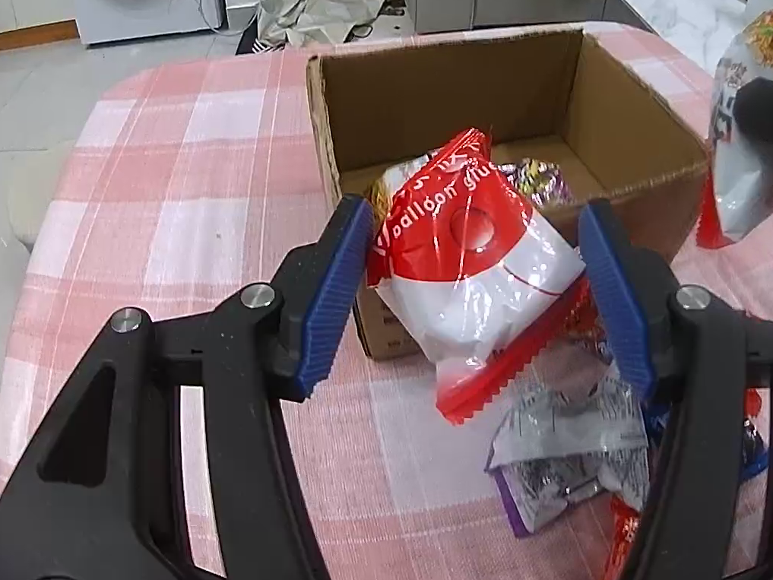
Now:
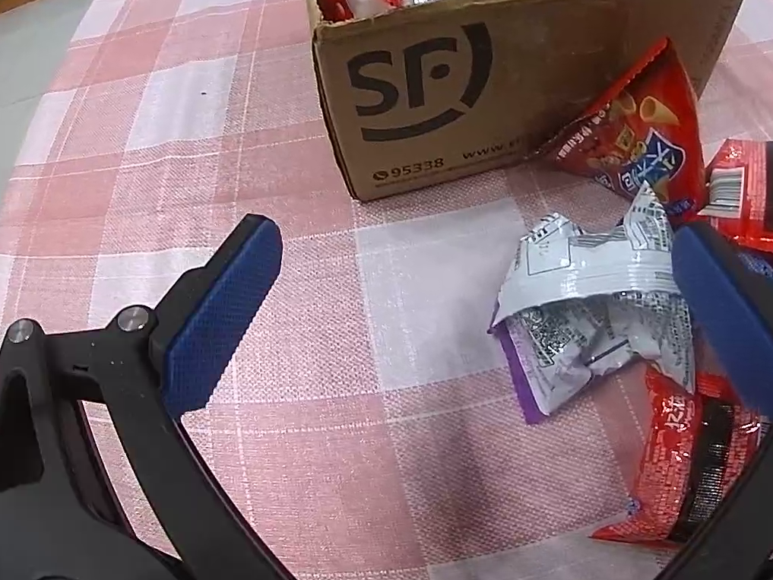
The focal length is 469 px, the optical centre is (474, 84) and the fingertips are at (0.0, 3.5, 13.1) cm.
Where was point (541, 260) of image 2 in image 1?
[530, 425]
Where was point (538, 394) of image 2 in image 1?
[525, 518]
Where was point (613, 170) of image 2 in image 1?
[590, 339]
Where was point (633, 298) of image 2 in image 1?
[602, 455]
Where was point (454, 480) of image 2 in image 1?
[458, 578]
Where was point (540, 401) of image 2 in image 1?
[526, 523]
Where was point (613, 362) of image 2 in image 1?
[585, 494]
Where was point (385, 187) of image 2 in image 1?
[396, 351]
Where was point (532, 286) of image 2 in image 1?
[522, 443]
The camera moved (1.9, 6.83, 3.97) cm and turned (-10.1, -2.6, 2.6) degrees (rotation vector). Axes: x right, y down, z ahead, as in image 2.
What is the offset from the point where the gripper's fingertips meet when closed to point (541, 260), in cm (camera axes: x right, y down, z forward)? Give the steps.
Same point in image 1: (530, 425)
Lens distortion: too large to triangulate
Depth by eye ≈ 18.6 cm
Right of the camera ≈ 2.8 cm
Down from the camera ≈ 7.4 cm
From the fingertips = (right, down, depth) − fingertips = (2.8, 7.4, 18.6) − (0.0, 3.5, 13.1) = (2.8, 3.9, 5.5) cm
Is that point where the fingertips would close? no
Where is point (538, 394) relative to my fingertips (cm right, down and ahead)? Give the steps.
Same point in image 1: (525, 518)
Lens distortion: too large to triangulate
Depth by eye ≈ 17.4 cm
Right of the camera ≈ 2.8 cm
Down from the camera ≈ 13.8 cm
From the fingertips = (right, down, depth) − fingertips = (2.8, 13.8, 17.4) − (0.0, 3.5, 13.1) = (2.8, 10.3, 4.3) cm
Is that point where the fingertips would close? no
